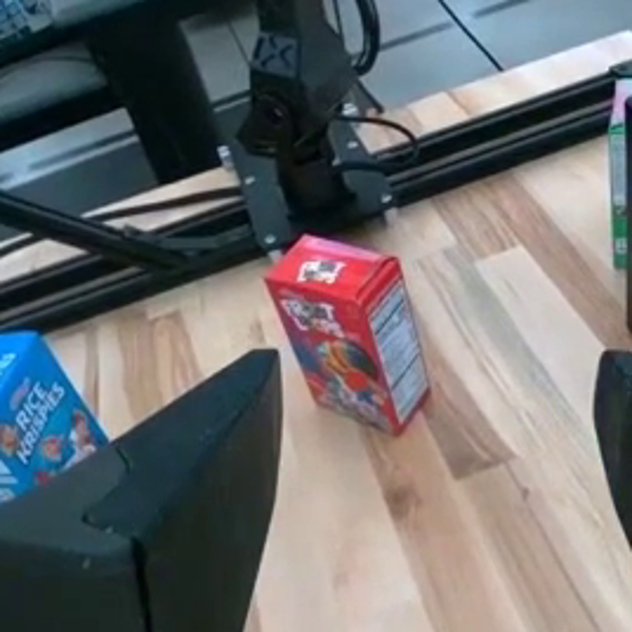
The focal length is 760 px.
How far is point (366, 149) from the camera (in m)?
0.771
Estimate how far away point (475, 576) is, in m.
0.418
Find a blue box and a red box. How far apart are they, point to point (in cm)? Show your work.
Blue box: at (3, 418), depth: about 43.7 cm
Red box: at (345, 331), depth: about 45.6 cm
Difference in the image plane: about 20.3 cm
Depth difference = 45.6 - 43.7 = 1.9 cm
Straight-line distance = sqrt(difference in the image plane^2 + depth difference^2) = sqrt(20.3^2 + 1.9^2) = 20.4 cm
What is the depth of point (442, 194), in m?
0.710
